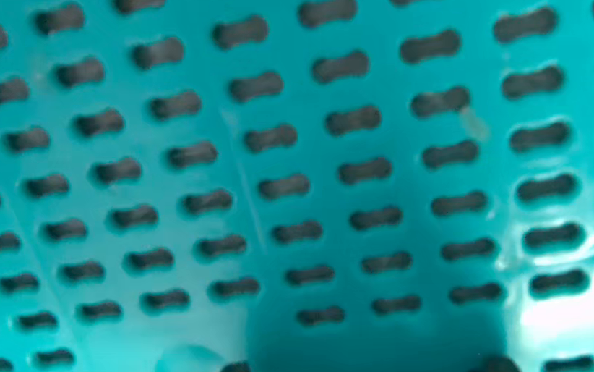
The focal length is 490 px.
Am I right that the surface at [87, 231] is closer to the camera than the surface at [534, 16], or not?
no
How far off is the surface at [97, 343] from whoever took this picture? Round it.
The z-distance from the camera to the surface at [97, 343] is 12 centimeters.
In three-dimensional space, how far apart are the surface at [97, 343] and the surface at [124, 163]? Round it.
As the crow flies, the surface at [97, 343] to the surface at [124, 163] is 4 centimeters.
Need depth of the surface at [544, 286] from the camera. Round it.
The depth of the surface at [544, 286] is 9 centimeters.
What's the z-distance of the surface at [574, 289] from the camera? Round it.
The depth of the surface at [574, 289] is 9 centimeters.
